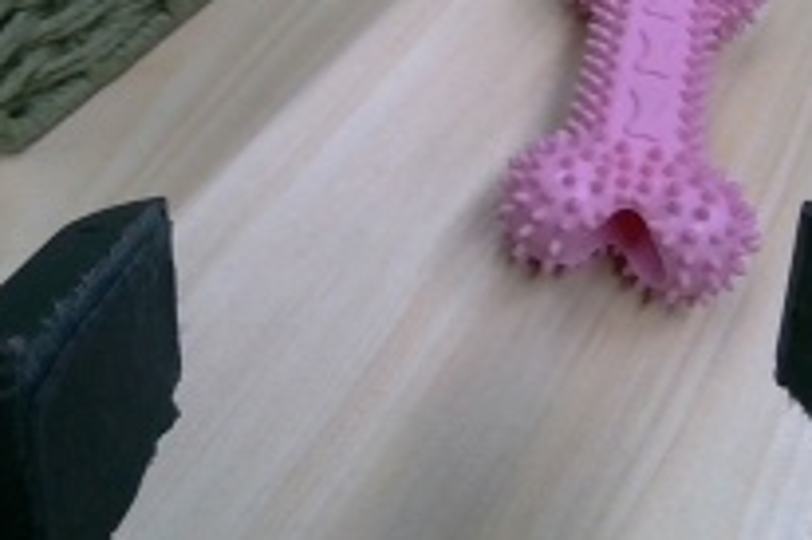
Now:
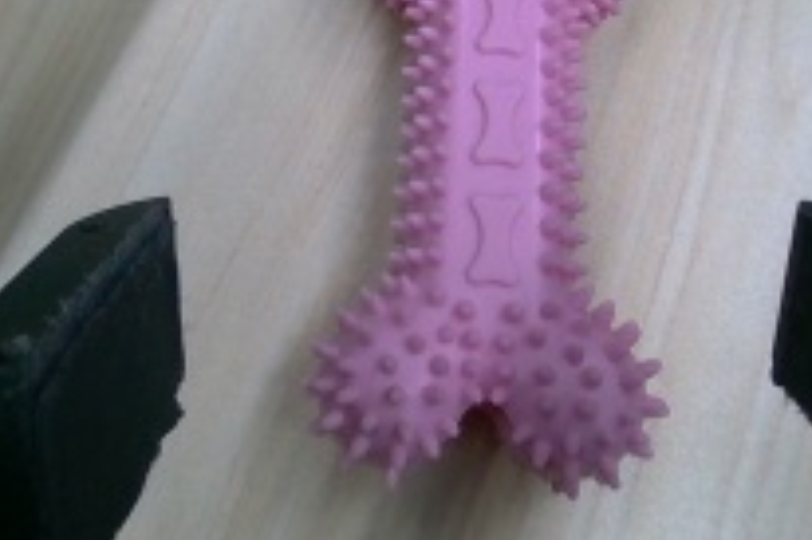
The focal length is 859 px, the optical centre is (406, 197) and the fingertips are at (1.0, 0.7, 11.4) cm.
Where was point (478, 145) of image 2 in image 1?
[641, 60]
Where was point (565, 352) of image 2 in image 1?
[690, 180]
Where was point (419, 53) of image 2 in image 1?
[603, 13]
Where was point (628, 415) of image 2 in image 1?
[733, 229]
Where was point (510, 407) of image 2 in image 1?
[645, 211]
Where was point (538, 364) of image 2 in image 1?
[670, 184]
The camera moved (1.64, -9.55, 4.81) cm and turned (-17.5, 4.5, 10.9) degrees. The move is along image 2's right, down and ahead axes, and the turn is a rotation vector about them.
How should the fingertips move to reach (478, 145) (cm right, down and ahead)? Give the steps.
Match in image 1: (641, 60)
Lens distortion: small
Without the rotation = (641, 60) rotated by (17.5, -4.5, -10.9) degrees = (532, -267)
Shift in y = -267 - 145 = -412 px
Pixels from centre = -267 - 197 = -464 px
Depth = (focal length · move down - pixels from centre · move ahead) / shift = (859 · (-9.55) - (-464) · 4.81) / (-412) = (-8203.45 - (-2231.84)) / (-412) = -5971.61 / (-412) = 14.5 cm
Right of the camera = (x - centre x) · depth / focal length = (478 - 406) · 14.5 / 859 = 1.2 cm
Down from the camera = (y - centre y) · depth / focal length = (145 - 197) · 14.5 / 859 = -0.9 cm
From the fingertips = (right, down, depth) - fingertips = (1.2, -0.9, 14.5) - (1.0, 0.7, 11.4) = (0.2, -1.6, 3.1) cm
Would closing now pinch that exact spot? no
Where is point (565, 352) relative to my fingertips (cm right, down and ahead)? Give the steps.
Match in image 1: (690, 180)
Lens distortion: small
Without the rotation = (690, 180) rotated by (17.5, -4.5, -10.9) degrees = (598, -138)
Shift in y = -138 - 352 = -490 px
Pixels from centre = -138 - 197 = -335 px
Depth = (focal length · move down - pixels from centre · move ahead) / shift = (859 · (-9.55) - (-335) · 4.81) / (-490) = (-8203.45 - (-1611.35)) / (-490) = -6592.1 / (-490) = 13.5 cm
Right of the camera = (x - centre x) · depth / focal length = (565 - 406) · 13.5 / 859 = 2.5 cm
Down from the camera = (y - centre y) · depth / focal length = (352 - 197) · 13.5 / 859 = 2.4 cm
From the fingertips = (right, down, depth) - fingertips = (2.5, 2.4, 13.5) - (1.0, 0.7, 11.4) = (1.5, 1.7, 2.1) cm
Would closing now pinch that exact spot? no
